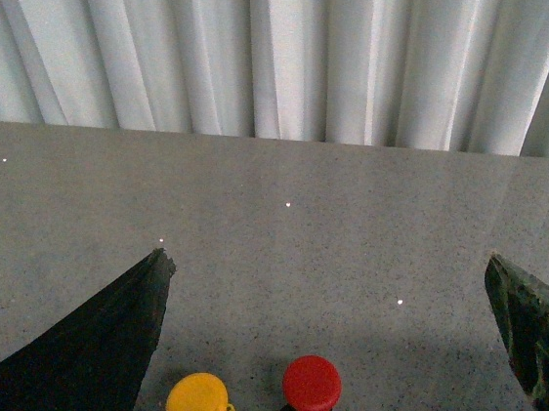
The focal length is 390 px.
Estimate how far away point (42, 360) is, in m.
0.064
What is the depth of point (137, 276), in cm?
8.6
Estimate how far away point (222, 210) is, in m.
0.544
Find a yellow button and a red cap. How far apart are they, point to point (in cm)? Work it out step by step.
Yellow button: pixel (201, 391), depth ~ 24.3 cm
Red cap: pixel (312, 381), depth ~ 24.7 cm
Offset in the image plane ~ 7.0 cm
Depth offset = 24.7 - 24.3 = 0.4 cm
Straight-line distance = sqrt(offset in the image plane**2 + depth offset**2) = sqrt(7.0**2 + 0.4**2) = 7.0 cm
